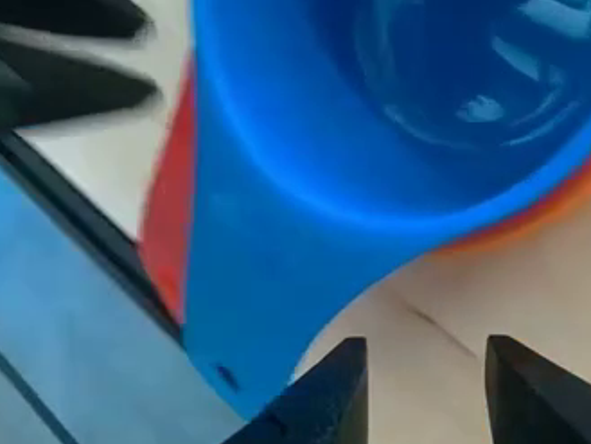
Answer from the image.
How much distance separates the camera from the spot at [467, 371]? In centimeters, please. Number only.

14.8

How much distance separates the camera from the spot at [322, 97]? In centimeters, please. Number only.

12.4

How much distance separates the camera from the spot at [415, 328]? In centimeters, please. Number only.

15.6

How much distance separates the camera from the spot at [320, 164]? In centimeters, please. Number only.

10.8

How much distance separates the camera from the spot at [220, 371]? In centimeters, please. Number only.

13.8

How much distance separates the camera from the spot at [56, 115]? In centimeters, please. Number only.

13.4

